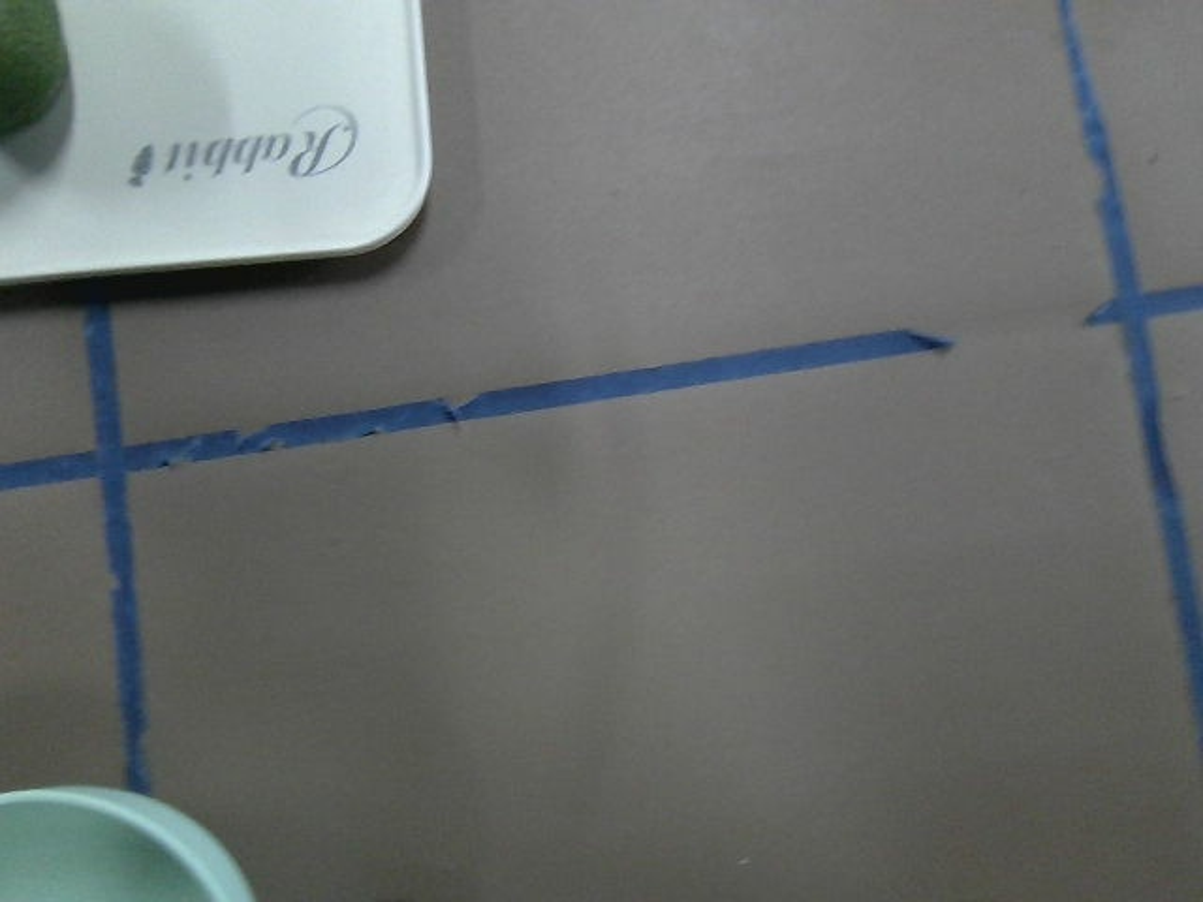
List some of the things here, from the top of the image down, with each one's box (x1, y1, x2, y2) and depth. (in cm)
1. blue tape: [1060, 0, 1203, 744]; 34.4 cm
2. green round object: [0, 0, 68, 135]; 31.4 cm
3. white tray: [0, 0, 430, 284]; 34.2 cm
4. blue tape: [85, 301, 150, 793]; 33.1 cm
5. blue tape: [0, 331, 951, 492]; 34.1 cm

